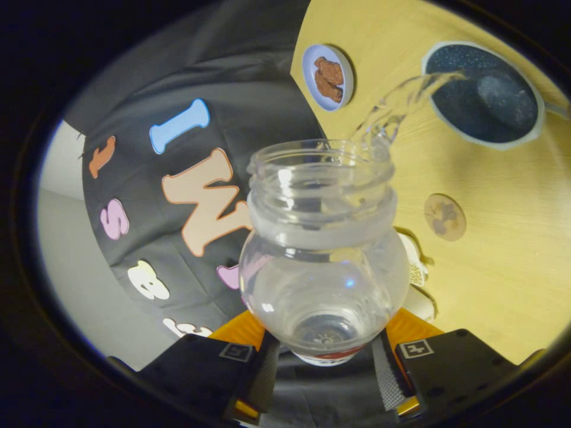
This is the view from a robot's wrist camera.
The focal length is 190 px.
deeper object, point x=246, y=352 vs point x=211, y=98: Point x=211, y=98
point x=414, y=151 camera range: 244 millimeters
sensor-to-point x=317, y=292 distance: 72 millimeters
